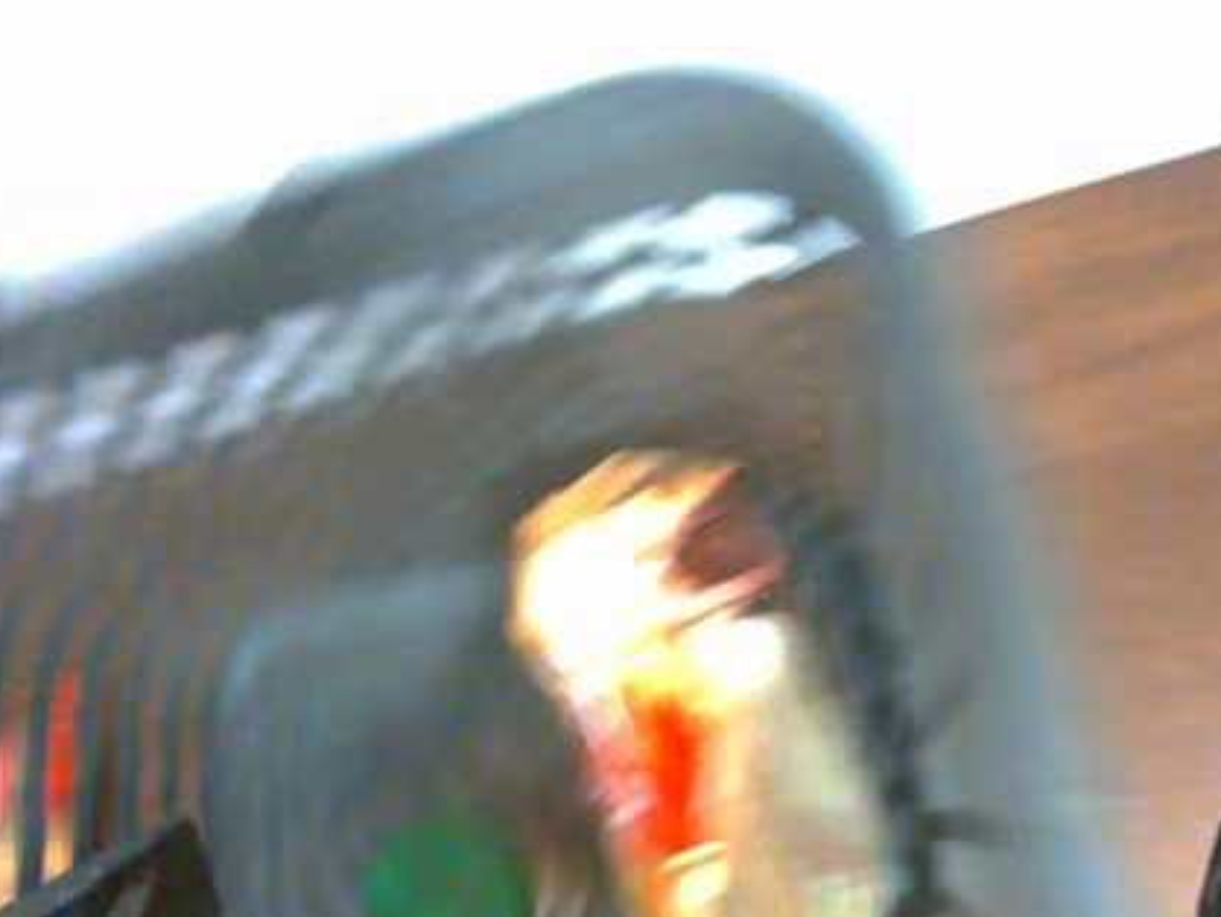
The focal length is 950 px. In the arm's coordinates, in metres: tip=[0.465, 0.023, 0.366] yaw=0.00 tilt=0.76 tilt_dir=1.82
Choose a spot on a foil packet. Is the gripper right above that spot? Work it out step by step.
Foil packet: at (658, 638)
Going straight down, the gripper lands at: (901, 827)
Error right in the image: about -0.076 m
Error up in the image: about 0.066 m
Image right, in the arm's axes = (cos(yaw), sin(yaw)) = (cos(0.00), sin(0.00)) = (1.000, 0.000)
Image up, in the arm's axes = (-sin(yaw), cos(yaw)) = (0.000, 1.000)
Move = error right * image right + error up * image up = -0.076 * (1.000, 0.000) + 0.066 * (0.000, 1.000) = (-0.076, 0.066) m
Target = tip + move = (0.465, 0.023) + (-0.076, 0.066) = (0.389, 0.089) m
Length of the move = sqrt((-0.076)^2 + 0.066^2) = 0.101 m
Lined up (within 0.02 m)? 0.101 >= 0.02, so no
